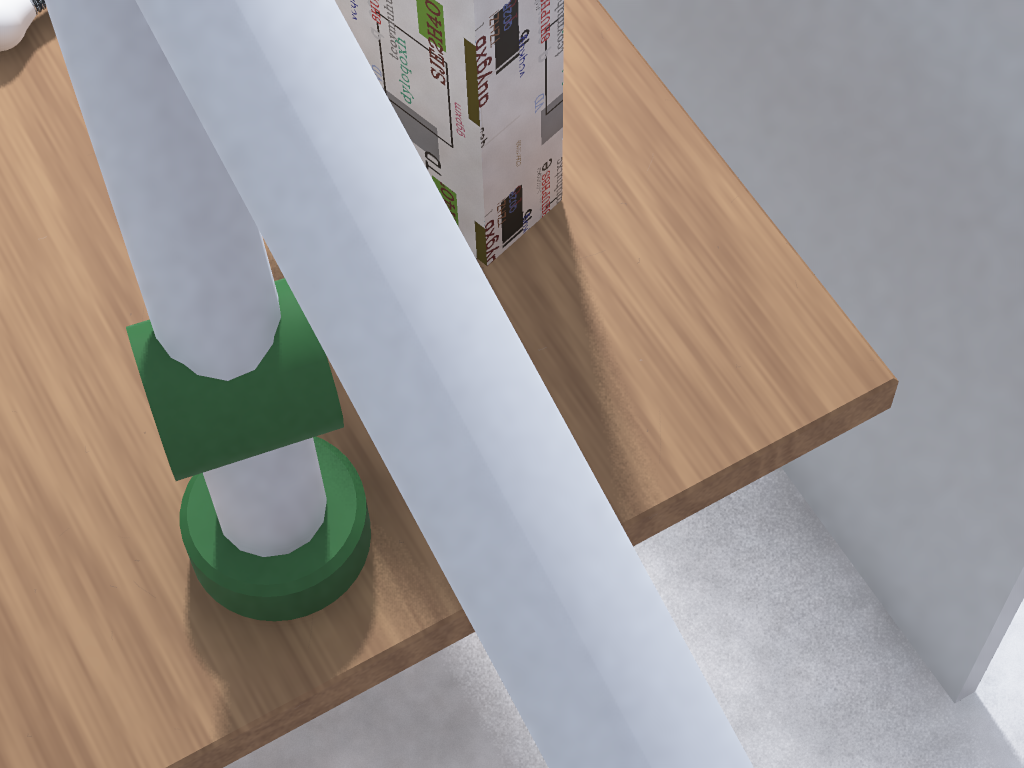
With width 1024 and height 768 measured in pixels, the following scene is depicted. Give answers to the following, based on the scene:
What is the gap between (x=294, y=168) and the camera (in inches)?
20.15

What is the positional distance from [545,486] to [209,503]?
0.39 meters

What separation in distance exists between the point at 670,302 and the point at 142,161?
360 mm

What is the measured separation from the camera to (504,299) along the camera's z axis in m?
0.96

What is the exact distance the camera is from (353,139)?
513 mm

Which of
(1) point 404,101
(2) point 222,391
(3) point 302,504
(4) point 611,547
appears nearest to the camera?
(4) point 611,547

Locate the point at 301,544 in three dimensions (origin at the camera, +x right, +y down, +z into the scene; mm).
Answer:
(-93, 71, 856)

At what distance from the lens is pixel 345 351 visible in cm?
51.5

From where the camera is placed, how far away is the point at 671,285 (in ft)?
3.16

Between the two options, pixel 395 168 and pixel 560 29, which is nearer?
pixel 395 168

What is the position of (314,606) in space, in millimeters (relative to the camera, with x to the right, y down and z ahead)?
(-89, 100, 869)

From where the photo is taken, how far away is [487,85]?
0.85 m

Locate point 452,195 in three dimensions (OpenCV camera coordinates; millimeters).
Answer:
(-29, -92, 944)

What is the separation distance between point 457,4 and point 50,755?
37.0cm

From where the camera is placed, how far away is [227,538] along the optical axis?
859 mm

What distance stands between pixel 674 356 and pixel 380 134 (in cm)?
44.3

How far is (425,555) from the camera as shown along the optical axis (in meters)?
0.89

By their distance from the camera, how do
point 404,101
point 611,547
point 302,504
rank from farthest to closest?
point 404,101 > point 302,504 > point 611,547

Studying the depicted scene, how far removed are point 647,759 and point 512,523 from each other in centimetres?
7.0

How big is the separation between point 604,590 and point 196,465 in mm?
287

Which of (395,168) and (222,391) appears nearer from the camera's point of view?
(395,168)

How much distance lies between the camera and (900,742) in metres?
1.51
